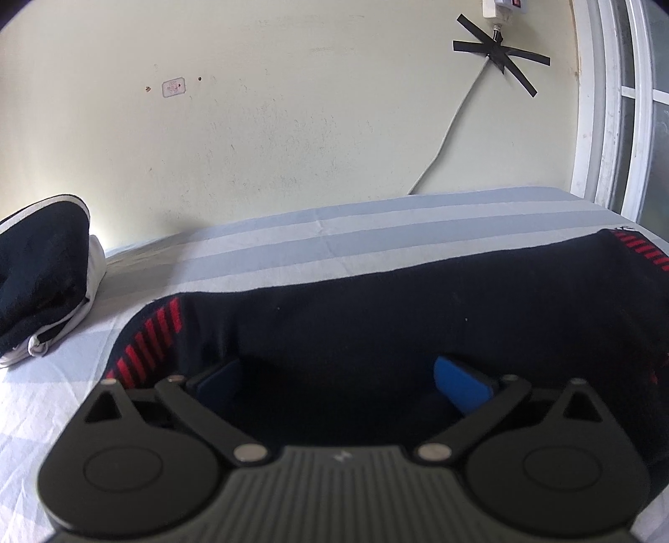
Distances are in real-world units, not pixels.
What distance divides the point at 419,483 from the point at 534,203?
47.9cm

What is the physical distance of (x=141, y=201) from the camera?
0.38 m

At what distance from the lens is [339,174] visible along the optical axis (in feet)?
1.40

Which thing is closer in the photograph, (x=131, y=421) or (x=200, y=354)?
(x=131, y=421)

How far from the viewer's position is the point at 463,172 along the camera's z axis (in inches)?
18.02

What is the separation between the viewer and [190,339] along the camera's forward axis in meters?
0.14

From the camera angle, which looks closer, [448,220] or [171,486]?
[171,486]

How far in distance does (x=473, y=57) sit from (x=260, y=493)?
54.9cm

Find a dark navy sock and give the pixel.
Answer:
[376, 309]

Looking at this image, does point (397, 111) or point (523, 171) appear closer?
point (397, 111)

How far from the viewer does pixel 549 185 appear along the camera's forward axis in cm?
50.4

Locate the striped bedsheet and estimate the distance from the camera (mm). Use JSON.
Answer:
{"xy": [334, 234], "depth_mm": 337}

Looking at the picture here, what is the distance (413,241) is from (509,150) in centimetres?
32.9

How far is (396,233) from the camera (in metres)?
0.33

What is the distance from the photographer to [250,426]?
0.405 ft

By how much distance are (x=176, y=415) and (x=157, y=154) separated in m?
0.41

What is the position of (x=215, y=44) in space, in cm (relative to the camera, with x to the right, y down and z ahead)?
(-16.2, -31.7, 28.7)

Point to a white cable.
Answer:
(451, 125)

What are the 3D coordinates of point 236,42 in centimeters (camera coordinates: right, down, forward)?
(-13.4, -31.8, 29.3)

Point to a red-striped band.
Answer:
[146,338]

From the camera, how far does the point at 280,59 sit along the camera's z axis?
320 millimetres
